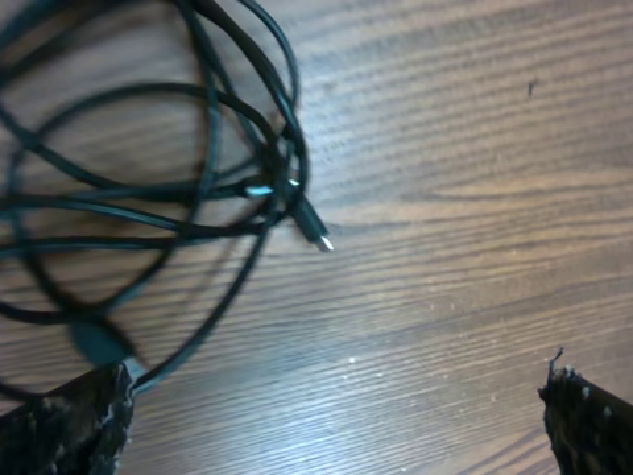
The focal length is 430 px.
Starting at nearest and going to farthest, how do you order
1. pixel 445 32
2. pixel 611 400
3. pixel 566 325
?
pixel 611 400 → pixel 445 32 → pixel 566 325

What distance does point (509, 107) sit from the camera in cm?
23.0

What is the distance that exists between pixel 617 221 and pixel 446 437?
173 mm

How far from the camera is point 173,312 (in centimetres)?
21.0

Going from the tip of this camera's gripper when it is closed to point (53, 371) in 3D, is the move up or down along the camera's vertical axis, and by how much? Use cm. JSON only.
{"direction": "down", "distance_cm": 2.8}

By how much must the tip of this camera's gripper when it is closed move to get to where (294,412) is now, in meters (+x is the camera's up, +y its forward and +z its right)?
(-0.060, 0.136, -0.017)

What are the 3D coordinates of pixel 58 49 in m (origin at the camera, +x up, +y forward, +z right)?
(0.078, 0.185, -0.107)

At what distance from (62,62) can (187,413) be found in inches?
6.71

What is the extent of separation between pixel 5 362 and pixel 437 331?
0.21 m

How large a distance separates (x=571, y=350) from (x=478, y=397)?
2.80 inches

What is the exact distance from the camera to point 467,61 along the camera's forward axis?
0.22m

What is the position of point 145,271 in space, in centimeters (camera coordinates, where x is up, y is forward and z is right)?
(-1.6, 20.5, -7.9)

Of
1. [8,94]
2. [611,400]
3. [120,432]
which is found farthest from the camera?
[8,94]

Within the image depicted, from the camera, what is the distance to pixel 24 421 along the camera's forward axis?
0.07m

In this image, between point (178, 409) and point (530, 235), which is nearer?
point (178, 409)

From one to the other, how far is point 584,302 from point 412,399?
0.419 ft

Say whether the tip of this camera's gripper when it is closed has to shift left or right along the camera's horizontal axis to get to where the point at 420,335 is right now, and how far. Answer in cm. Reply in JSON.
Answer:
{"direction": "right", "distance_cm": 5.3}

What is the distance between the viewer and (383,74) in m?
0.21

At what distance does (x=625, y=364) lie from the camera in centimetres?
27.5

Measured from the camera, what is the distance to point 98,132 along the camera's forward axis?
0.19m

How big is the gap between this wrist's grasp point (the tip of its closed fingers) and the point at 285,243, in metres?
0.13

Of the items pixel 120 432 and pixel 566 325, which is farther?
pixel 566 325

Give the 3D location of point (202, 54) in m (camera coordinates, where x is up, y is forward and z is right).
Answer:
(0.082, 0.196, -0.051)

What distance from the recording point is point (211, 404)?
0.22 m

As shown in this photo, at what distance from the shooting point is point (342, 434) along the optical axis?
238 millimetres

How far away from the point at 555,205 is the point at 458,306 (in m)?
0.09

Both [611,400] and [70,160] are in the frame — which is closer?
[611,400]
